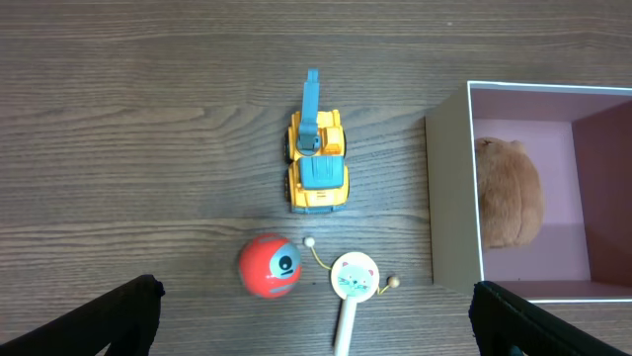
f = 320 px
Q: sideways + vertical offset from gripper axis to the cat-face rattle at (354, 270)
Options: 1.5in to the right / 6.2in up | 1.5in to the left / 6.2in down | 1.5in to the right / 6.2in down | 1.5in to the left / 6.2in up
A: 1.5in to the right / 6.2in down
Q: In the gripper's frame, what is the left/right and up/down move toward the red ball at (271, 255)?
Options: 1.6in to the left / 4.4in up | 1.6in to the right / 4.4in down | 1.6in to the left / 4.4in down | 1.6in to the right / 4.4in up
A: 1.6in to the left / 4.4in down
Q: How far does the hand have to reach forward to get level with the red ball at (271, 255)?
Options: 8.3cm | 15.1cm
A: 15.1cm
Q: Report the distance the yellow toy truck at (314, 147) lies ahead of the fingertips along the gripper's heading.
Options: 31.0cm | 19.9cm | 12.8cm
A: 19.9cm
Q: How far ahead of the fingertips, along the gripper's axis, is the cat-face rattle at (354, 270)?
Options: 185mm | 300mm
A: 185mm
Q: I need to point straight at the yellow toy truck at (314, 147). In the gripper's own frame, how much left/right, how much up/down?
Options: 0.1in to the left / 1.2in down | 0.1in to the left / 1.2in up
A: 0.1in to the left / 1.2in down
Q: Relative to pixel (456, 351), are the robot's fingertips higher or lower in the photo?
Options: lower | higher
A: higher
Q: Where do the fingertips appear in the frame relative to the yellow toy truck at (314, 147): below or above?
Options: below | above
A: below
